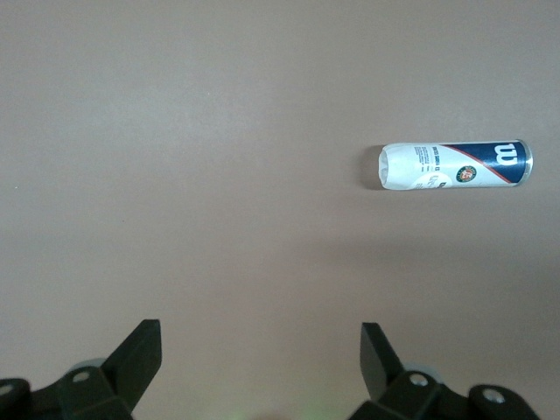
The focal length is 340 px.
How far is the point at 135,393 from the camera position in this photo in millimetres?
126

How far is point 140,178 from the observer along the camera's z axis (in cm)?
59.4

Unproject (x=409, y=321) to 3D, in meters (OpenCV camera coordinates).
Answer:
(0.238, 0.201, 0.631)

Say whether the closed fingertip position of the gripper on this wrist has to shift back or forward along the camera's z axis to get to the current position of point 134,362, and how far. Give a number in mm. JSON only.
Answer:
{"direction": "back", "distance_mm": 41}

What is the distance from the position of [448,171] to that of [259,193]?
305mm

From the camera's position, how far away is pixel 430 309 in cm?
62.6

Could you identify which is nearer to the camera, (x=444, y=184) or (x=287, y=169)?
(x=444, y=184)

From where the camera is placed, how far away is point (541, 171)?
0.579 meters

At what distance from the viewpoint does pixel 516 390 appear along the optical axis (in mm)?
651

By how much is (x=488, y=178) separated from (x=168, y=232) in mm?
538

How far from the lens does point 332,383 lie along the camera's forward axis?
65.6 centimetres

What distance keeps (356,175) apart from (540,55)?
1.149 feet

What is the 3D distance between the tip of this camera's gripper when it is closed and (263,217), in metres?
0.442

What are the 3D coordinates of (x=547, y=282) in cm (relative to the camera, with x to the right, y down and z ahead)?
(48.3, 12.5, 61.3)

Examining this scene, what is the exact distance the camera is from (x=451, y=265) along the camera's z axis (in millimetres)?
611

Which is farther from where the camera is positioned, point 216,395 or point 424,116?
point 216,395

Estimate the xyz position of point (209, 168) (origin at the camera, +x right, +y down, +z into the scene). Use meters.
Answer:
(-0.127, -0.079, 0.589)

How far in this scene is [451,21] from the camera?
0.541 meters

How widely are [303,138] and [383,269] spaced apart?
27.6 cm

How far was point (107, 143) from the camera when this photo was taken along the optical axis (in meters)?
0.585

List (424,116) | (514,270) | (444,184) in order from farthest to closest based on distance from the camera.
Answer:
(514,270), (424,116), (444,184)

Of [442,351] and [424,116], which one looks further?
[442,351]

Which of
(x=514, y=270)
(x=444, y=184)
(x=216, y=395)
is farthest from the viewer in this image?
(x=216, y=395)

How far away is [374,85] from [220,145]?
277 mm

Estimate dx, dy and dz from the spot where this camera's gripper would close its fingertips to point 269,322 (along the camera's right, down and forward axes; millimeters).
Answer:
(-15, 142, 472)

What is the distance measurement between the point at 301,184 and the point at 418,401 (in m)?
0.506

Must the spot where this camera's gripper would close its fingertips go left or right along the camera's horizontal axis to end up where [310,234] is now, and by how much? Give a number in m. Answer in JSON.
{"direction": "right", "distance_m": 0.059}
